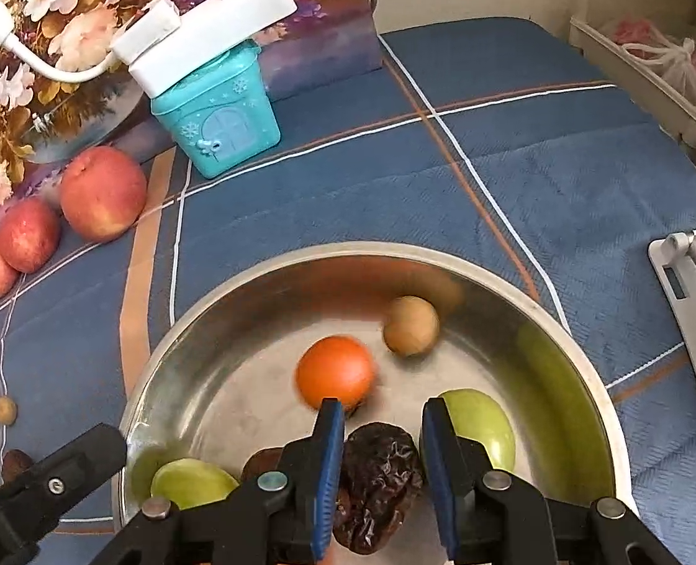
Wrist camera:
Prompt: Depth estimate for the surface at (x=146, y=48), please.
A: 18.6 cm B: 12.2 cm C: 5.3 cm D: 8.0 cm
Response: A

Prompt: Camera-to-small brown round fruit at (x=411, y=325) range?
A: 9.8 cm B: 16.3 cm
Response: B

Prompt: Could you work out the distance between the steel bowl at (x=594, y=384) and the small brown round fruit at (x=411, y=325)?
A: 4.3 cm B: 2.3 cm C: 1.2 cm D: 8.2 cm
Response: D

